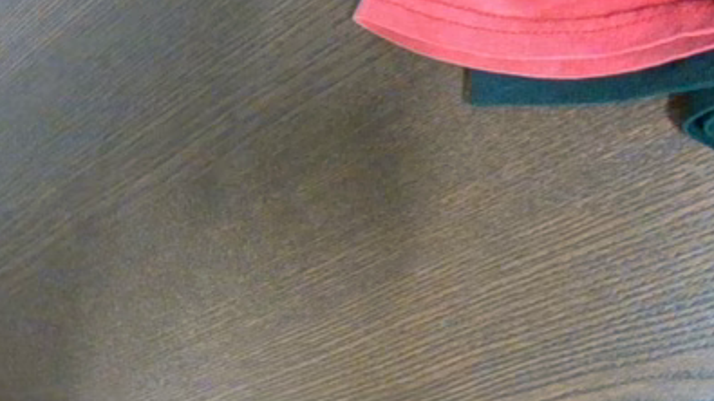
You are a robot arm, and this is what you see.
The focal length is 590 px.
Input: What's the z-distance of the spot at pixel (x=355, y=194) from the camera?
Options: 11.4 cm | 24.9 cm
Output: 24.9 cm
Input: What's the z-distance of the spot at pixel (x=604, y=55) from the camera?
Options: 20.3 cm | 89.6 cm | 42.6 cm
Output: 20.3 cm
Input: What's the z-distance of the spot at pixel (x=622, y=62) from the camera?
Options: 41.9 cm | 28.9 cm | 13.8 cm | 20.0 cm
Output: 20.0 cm
